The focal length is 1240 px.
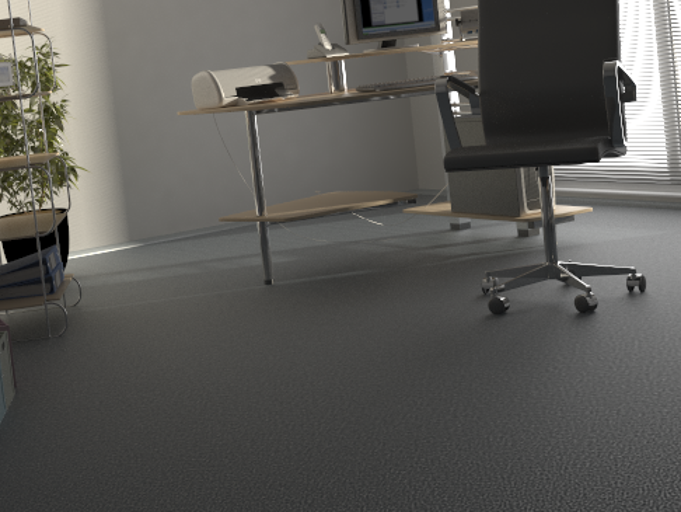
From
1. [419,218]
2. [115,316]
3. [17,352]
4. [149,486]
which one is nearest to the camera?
[149,486]

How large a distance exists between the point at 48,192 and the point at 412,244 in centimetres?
193

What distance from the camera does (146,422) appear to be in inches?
128

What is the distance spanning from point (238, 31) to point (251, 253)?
1541 millimetres

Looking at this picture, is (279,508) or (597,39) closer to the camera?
(279,508)

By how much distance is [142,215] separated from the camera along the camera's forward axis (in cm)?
662

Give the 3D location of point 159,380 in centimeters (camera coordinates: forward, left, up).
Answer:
(368, 54, -37)

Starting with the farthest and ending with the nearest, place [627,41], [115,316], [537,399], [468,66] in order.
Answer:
[468,66], [627,41], [115,316], [537,399]

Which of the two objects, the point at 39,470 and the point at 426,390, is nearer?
the point at 39,470

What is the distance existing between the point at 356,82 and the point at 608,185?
63.9 inches

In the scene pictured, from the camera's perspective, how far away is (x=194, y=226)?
6803 millimetres

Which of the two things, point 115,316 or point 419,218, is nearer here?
point 115,316

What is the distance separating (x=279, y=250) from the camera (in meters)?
5.96

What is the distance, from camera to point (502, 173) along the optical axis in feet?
17.5

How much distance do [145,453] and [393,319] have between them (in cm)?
141

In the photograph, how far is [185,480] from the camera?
9.15 feet

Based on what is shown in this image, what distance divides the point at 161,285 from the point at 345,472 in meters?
2.68

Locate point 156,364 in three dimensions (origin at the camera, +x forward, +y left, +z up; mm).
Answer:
(3898, 577, -338)

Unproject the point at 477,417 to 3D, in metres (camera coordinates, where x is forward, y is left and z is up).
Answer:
(3.07, -0.32, -0.38)

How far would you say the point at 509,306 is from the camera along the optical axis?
418 cm

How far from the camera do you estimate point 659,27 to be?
6.13 m

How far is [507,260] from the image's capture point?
5.12 m

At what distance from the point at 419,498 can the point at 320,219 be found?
14.5ft
